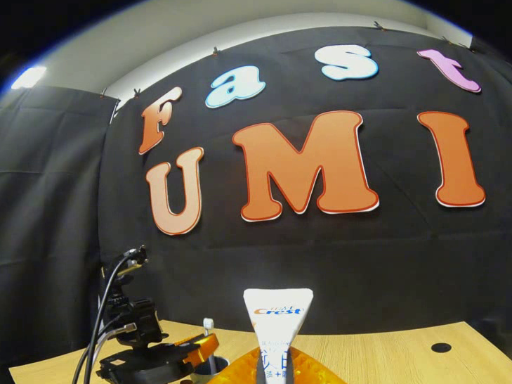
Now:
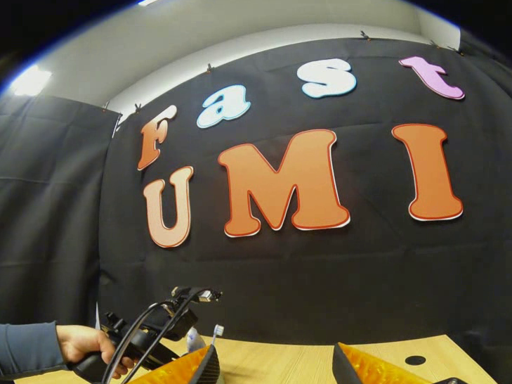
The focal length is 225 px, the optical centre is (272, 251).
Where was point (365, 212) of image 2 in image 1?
[393, 196]
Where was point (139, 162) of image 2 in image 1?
[140, 146]
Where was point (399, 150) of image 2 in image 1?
[425, 136]
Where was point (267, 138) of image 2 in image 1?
[287, 117]
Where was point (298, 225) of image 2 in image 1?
[324, 208]
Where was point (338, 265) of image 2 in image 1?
[366, 251]
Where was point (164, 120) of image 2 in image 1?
[168, 102]
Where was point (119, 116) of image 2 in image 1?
[117, 102]
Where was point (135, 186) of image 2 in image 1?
[137, 171]
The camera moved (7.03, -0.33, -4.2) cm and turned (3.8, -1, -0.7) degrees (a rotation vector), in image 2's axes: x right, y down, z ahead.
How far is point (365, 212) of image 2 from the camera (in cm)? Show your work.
In image 1: (393, 196)
Lens distortion: too large to triangulate
Depth by eye ≈ 51.6 cm
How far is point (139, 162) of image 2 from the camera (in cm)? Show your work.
In image 1: (140, 146)
Lens distortion: too large to triangulate
Depth by eye ≈ 87.7 cm
